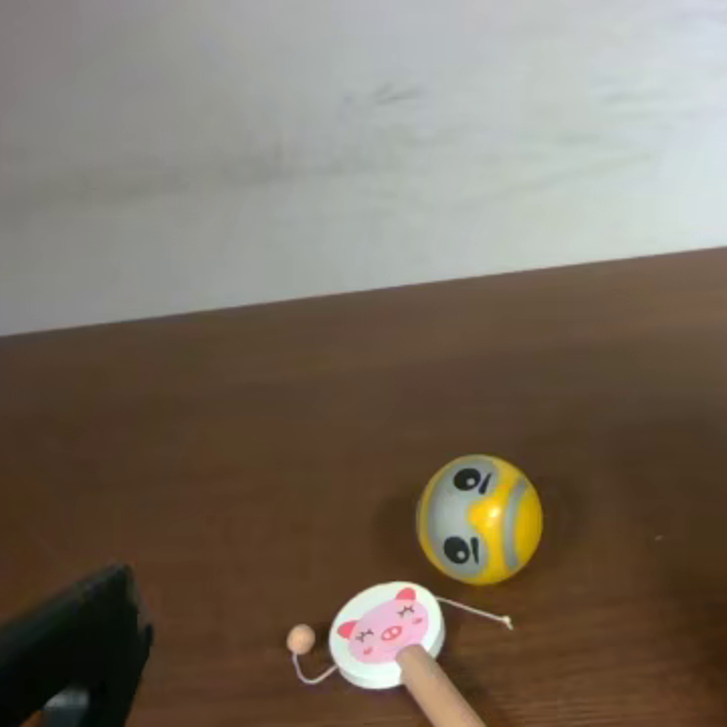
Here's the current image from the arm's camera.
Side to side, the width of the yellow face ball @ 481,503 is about 56 mm.
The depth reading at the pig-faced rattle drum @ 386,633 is 281 mm.
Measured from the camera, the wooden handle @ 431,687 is 255 mm away.
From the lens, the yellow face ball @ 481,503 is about 281 mm away.
